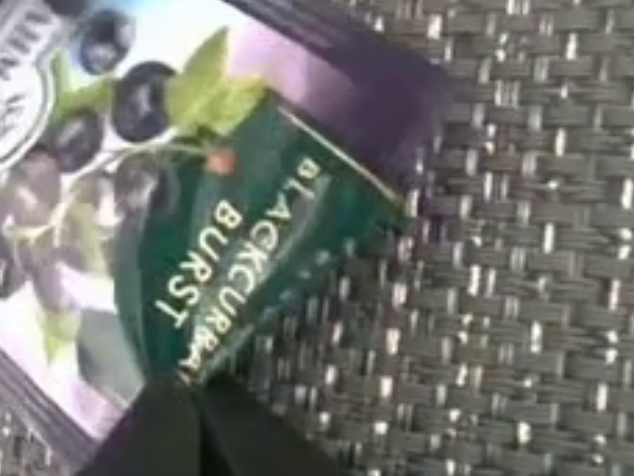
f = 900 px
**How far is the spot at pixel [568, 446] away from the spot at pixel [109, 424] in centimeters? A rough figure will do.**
5

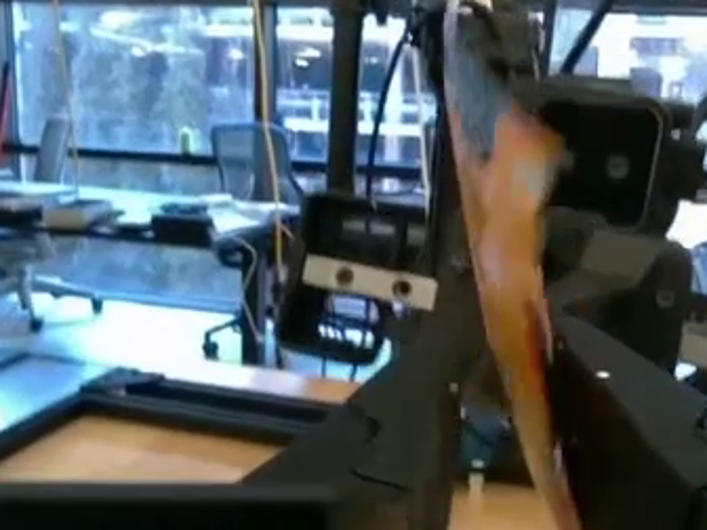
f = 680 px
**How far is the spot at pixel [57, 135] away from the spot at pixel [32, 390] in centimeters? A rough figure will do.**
155

